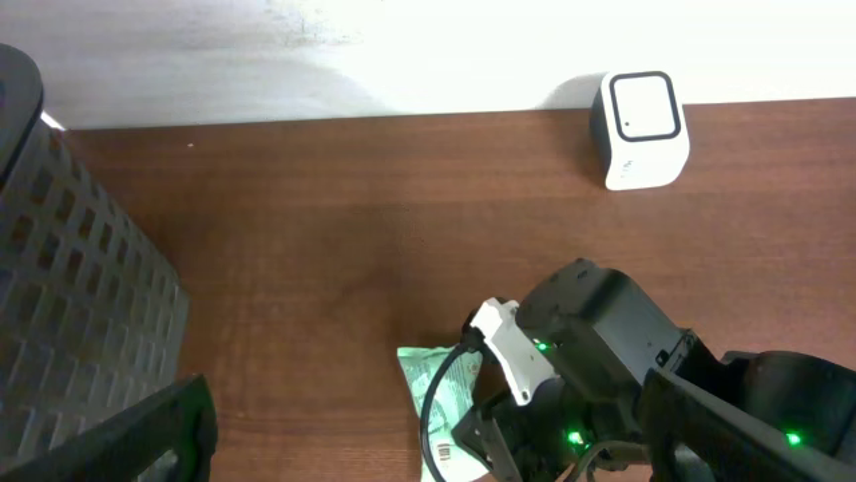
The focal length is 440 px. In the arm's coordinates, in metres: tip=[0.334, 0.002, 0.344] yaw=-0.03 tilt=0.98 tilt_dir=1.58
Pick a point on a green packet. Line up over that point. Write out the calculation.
Green packet: pixel (456, 399)
Spot straight below the gripper: (449, 470)
Offset right in the picture ≈ 0.008 m
Offset up in the picture ≈ 0.058 m
Picture right, in the arm's axes = (cos(yaw), sin(yaw)) = (cos(-0.03), sin(-0.03)) = (1.000, -0.030)
Picture up, in the arm's axes = (-sin(yaw), cos(yaw)) = (0.030, 1.000)
Move = offset right × picture right + offset up × picture up = 0.008 × (1.000, -0.030) + 0.058 × (0.030, 1.000) = (0.010, 0.058) m
New position = tip + move = (0.334, 0.002) + (0.010, 0.058) = (0.344, 0.060) m
Distance to move = √(0.010² + 0.058²) = 0.059 m
Already lined up (within 0.02 m)? 0.059 ≥ 0.02, so no
